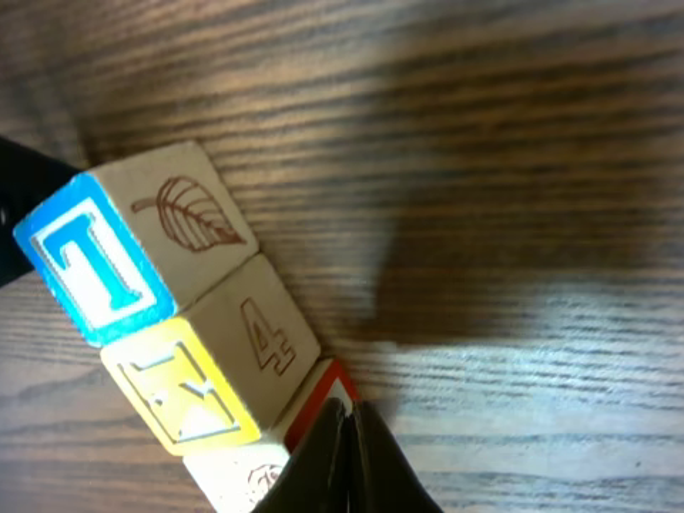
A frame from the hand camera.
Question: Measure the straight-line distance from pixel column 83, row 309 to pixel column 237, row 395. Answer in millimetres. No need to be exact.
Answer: Roughly 36 mm.

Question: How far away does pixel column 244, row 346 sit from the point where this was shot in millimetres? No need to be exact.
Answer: Depth: 96 mm.

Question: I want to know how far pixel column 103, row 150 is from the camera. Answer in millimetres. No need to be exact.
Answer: 118 mm from the camera.

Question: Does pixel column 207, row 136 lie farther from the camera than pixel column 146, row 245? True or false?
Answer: True

